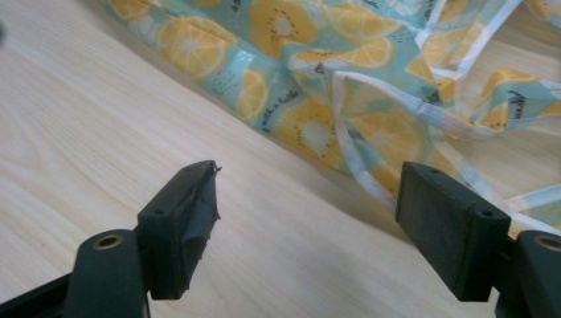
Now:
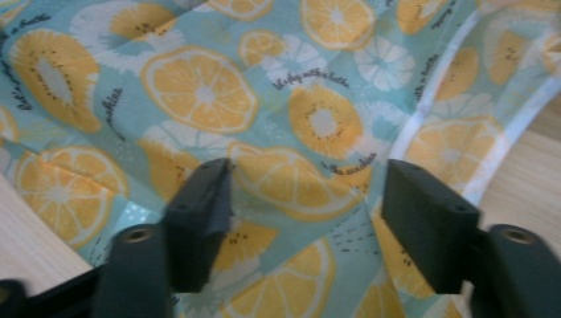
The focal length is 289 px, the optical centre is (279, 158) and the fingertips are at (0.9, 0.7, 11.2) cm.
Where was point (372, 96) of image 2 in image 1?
[394, 16]
